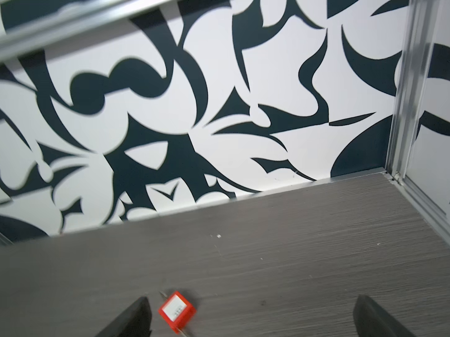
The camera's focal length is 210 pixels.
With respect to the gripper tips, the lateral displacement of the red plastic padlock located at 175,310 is 12 centimetres left.
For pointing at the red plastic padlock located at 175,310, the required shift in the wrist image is down.
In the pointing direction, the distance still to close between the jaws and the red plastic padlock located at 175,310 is 15 centimetres.
